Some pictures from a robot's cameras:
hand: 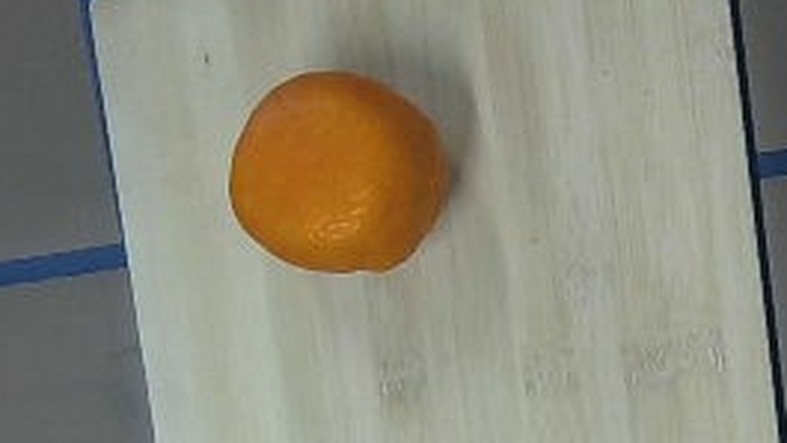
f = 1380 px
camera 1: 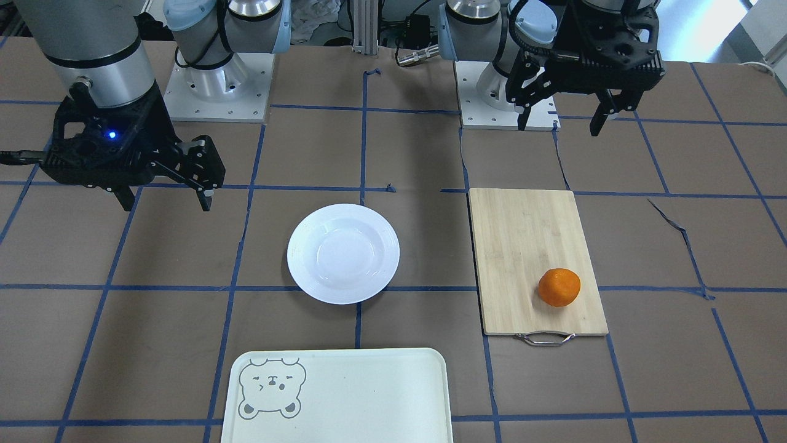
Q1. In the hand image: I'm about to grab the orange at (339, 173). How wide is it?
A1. Approximately 0.071m

